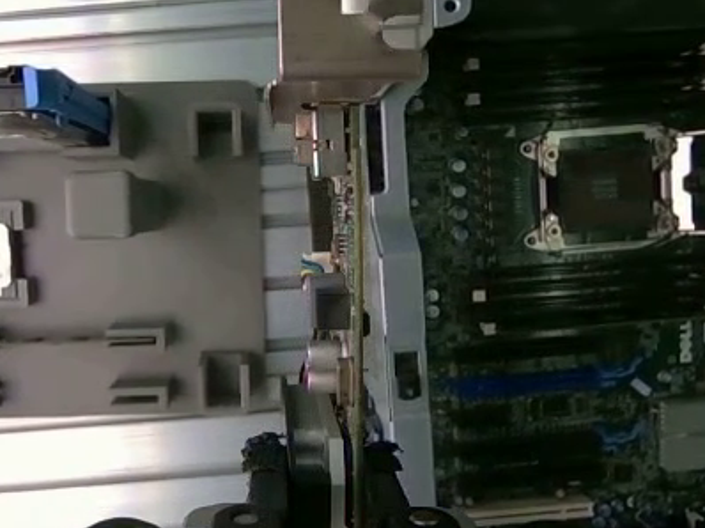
Q: How far from the spot at (588, 326) is the motherboard at (603, 325)? In mm, please.
A: Roughly 8 millimetres.
Q: Estimate how far from the lens the motherboard at (603, 325) is. In mm, please.
A: Roughly 447 millimetres.
Q: Is the spot at (424, 186) less than 1000 millimetres out from the lens?
A: Yes.
Q: Has the spot at (588, 326) got more than 200 millimetres of space between it and the camera?
A: Yes.
Q: Looking at this photo, what's the depth of the spot at (567, 360)? In mm, please.
A: Roughly 450 millimetres.
